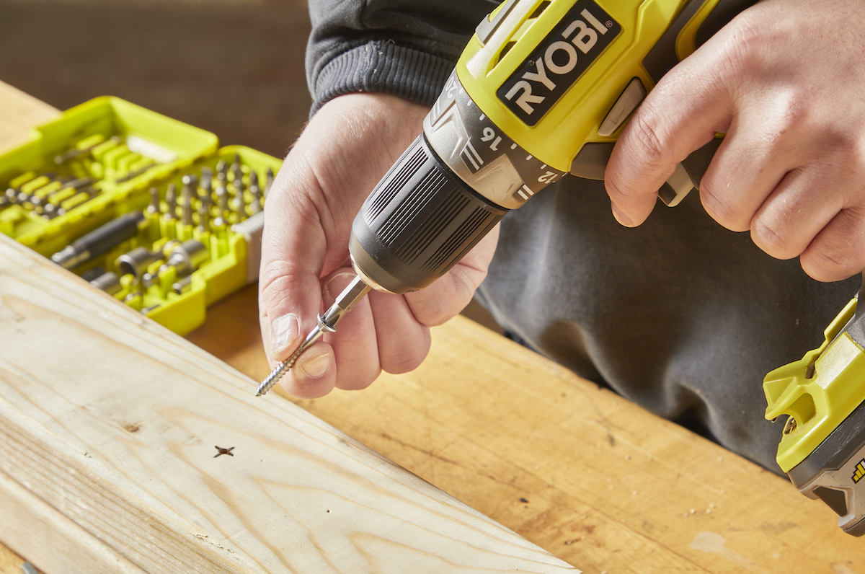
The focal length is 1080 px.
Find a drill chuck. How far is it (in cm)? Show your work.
Location: (418, 223)
Endpoints: (364, 280), (459, 178)
Size in pixels = √((459 - 364)² + (280 - 178)²) = 139 px
Physical size ≈ 5.8 cm
Distance = focal length × physical size / size in pixels = 1080 × 5.8 / 139 = 45.1 cm
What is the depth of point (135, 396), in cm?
47.6
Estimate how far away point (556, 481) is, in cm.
51.5
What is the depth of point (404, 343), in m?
0.54
